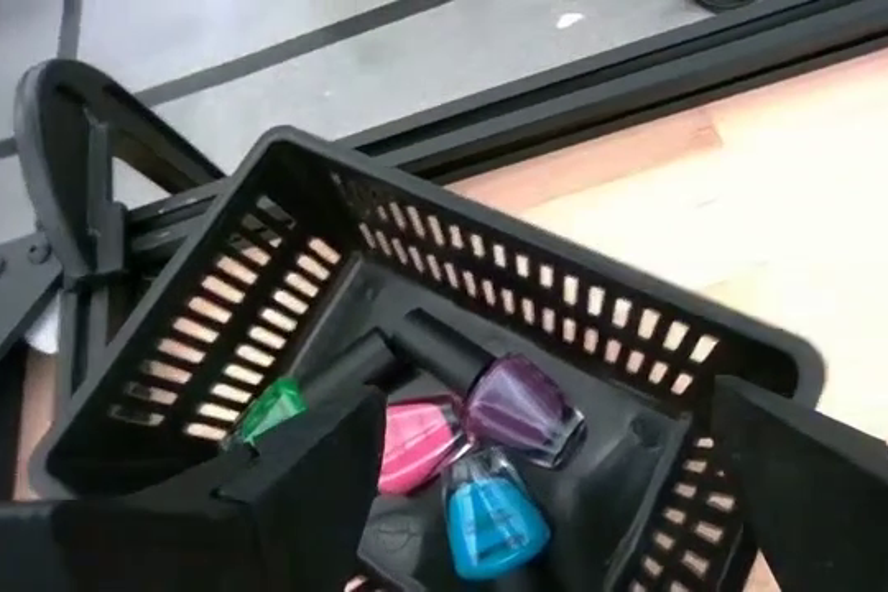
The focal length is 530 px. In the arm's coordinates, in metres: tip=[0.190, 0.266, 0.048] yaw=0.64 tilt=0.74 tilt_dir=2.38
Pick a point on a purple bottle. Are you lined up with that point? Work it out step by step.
Purple bottle: pixel (520, 416)
Going straight down, the gripper lands at: (556, 422)
Gap right in the image ≈ -0.009 m
Gap up in the image ≈ 0.001 m
Image right, in the arm's axes = (cos(yaw), sin(yaw)) = (cos(0.64), sin(0.64)) = (0.802, 0.597)
Image up, in the arm's axes = (-sin(yaw), cos(yaw)) = (-0.597, 0.802)
Move = gap right · image right + gap up · image up = -0.009 · (0.802, 0.597) + 0.001 · (-0.597, 0.802) = (-0.008, -0.005) m
New position = tip + move = (0.190, 0.266) + (-0.008, -0.005) = (0.182, 0.261) m
Length of the move = √((-0.008)² + (-0.005)²) = 0.009 m
Lined up (within 0.02 m)? 0.009 < 0.02, so yes
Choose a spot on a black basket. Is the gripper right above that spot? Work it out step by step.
Black basket: pixel (326, 227)
Going straight down, the gripper lands at: (556, 422)
Gap right in the image ≈ -0.074 m
Gap up in the image ≈ 0.065 m
Image right, in the arm's axes = (cos(yaw), sin(yaw)) = (cos(0.64), sin(0.64)) = (0.802, 0.597)
Image up, in the arm's axes = (-sin(yaw), cos(yaw)) = (-0.597, 0.802)
Move = gap right · image right + gap up · image up = -0.074 · (0.802, 0.597) + 0.065 · (-0.597, 0.802) = (-0.098, 0.008) m
New position = tip + move = (0.190, 0.266) + (-0.098, 0.008) = (0.092, 0.274) m
Length of the move = √((-0.098)² + 0.008²) = 0.098 m
Lined up (within 0.02 m)? 0.098 ≥ 0.02, so no
